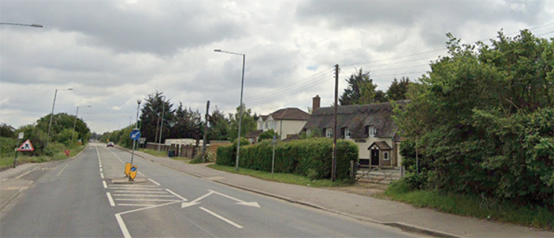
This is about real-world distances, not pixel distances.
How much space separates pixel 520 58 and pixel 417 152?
546 centimetres

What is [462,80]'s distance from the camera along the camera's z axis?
9.16 meters

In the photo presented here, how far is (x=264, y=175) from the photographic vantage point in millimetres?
22531

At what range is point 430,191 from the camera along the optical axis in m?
11.4

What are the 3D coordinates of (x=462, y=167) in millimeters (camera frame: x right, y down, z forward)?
(5458, 1415, 9484)

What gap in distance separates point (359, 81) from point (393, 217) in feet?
194

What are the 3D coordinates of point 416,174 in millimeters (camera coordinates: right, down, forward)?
(5610, 2222, 12953)

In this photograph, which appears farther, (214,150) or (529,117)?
(214,150)

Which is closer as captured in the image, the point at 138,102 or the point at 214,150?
the point at 138,102

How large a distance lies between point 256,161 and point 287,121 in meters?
34.5

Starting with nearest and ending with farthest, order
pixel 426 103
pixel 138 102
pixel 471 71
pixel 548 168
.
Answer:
pixel 548 168
pixel 471 71
pixel 426 103
pixel 138 102

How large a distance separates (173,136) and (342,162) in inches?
2627

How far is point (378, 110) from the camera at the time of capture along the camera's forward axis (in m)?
39.7

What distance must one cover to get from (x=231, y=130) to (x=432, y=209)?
2258 inches

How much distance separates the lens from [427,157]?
37.8 ft

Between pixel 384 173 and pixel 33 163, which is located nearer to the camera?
pixel 384 173

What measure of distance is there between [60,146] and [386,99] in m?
56.4

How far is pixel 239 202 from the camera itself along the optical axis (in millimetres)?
11922

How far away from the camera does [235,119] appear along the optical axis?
228 ft

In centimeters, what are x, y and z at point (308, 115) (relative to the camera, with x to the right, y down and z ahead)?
(630, -77, 6388)

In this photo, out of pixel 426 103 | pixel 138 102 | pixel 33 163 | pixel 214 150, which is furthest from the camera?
pixel 214 150

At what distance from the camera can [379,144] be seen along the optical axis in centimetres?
3553

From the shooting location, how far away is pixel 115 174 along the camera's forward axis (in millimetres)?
20922
